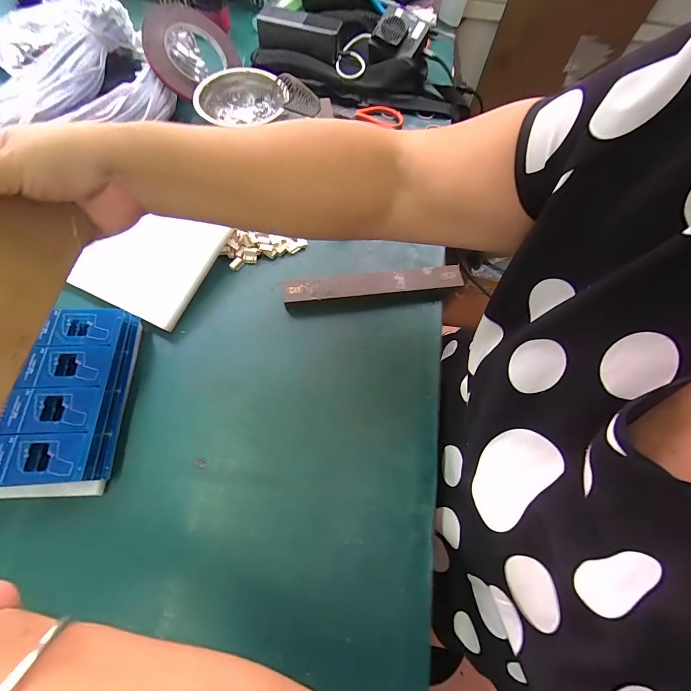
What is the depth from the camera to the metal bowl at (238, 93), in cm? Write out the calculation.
Edge pixels: (192, 101), (279, 93)
Actual size across the view ~ 12.8 cm
Apparent size = sqrt((279 - 192)**2 + (101 - 93)**2) = 87 px
Focal length ~ 330 px
Distance from the camera = focal length * actual size / apparent size = 330 * 12.8 / 87 = 48.6 cm
